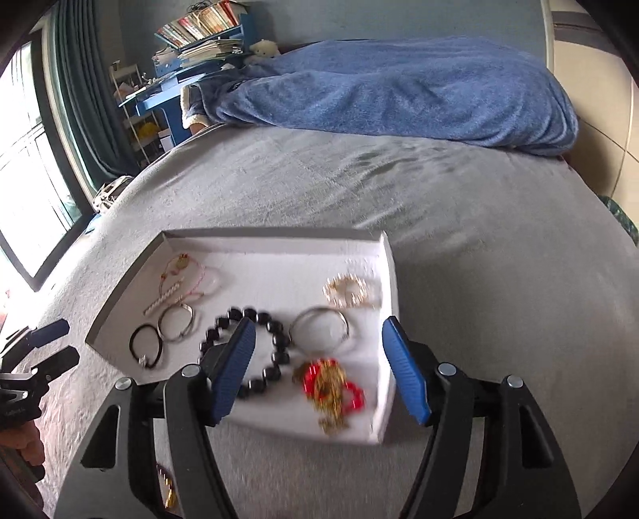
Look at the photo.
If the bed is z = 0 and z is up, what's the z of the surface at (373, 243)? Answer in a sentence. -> It's 2.2 centimetres up.
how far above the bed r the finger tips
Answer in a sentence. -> The drop is 6.8 centimetres.
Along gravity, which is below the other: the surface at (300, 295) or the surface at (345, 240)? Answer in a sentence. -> The surface at (300, 295) is lower.
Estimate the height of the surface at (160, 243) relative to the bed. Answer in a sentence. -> Its height is 2.2 centimetres.
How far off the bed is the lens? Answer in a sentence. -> The camera is at 18.5 centimetres.
